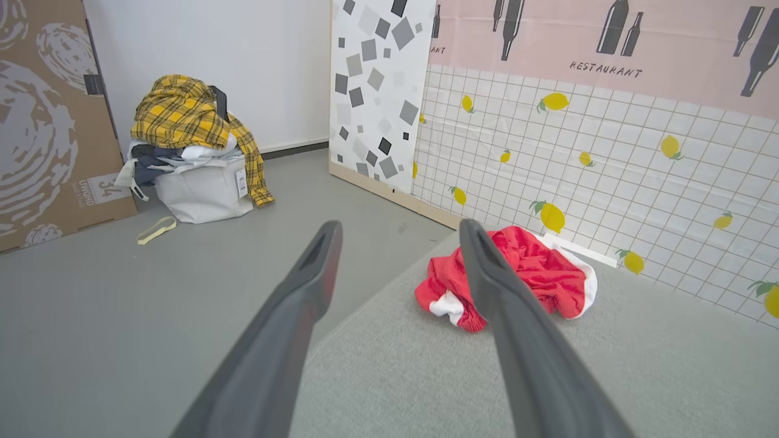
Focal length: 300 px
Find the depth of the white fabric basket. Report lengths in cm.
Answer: 109.1 cm.
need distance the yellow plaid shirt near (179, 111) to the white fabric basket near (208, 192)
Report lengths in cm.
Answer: 29.4 cm.
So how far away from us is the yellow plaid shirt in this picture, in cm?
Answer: 96.5 cm.
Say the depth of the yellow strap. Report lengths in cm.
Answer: 107.4 cm.
